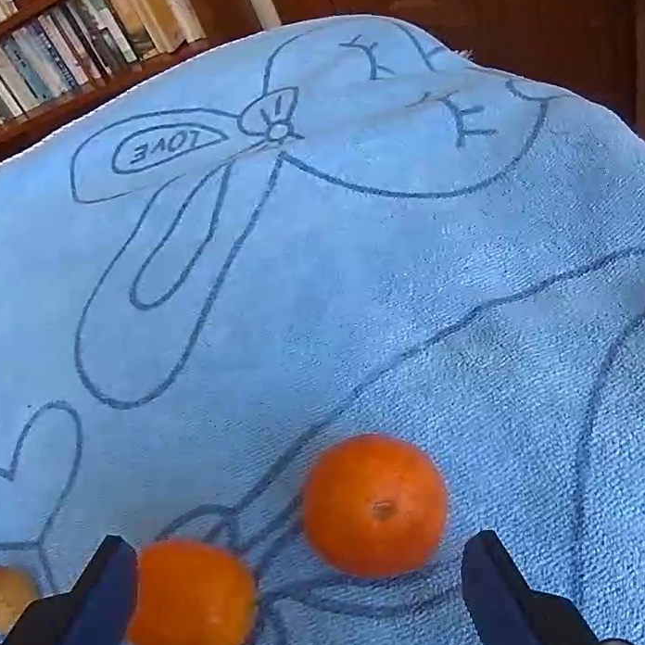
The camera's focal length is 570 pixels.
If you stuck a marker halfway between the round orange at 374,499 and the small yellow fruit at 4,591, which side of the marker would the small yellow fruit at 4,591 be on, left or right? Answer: left
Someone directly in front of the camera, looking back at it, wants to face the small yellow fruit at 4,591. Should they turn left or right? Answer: right
